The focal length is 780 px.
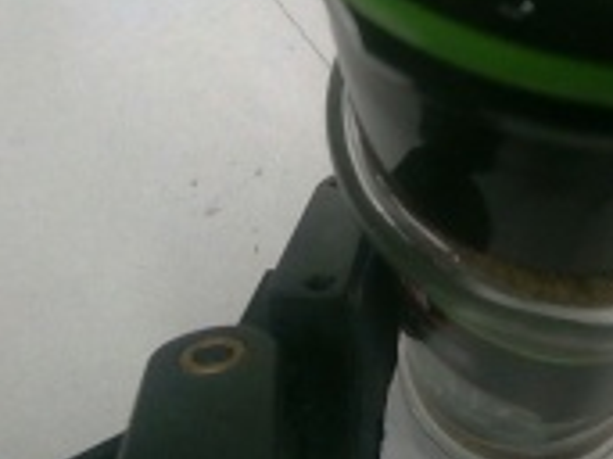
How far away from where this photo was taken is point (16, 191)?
16.7 centimetres

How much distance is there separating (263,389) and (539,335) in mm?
23

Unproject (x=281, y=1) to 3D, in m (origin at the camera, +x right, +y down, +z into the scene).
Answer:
(-0.005, -0.051, 0.178)

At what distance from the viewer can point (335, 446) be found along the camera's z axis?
0.249ft

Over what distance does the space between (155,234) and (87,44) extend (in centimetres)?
5.2

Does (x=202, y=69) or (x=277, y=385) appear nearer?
(x=277, y=385)

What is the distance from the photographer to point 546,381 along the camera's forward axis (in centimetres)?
7.4

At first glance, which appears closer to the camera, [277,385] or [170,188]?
[277,385]

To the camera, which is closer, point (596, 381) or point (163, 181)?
point (596, 381)

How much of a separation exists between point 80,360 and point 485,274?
0.102 meters

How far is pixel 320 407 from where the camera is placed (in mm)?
76

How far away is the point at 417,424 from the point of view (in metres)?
0.128

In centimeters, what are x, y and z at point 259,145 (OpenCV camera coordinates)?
(-0.9, -1.7, 16.1)

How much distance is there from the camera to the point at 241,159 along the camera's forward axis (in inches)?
6.31

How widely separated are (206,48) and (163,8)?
1.7 cm

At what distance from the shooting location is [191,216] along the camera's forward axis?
0.156 meters

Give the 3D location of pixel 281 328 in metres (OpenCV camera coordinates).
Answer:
(-0.002, 0.009, 0.075)

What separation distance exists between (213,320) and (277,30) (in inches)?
2.64

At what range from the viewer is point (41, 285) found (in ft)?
0.511

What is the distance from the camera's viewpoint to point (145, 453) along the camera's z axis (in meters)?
0.061
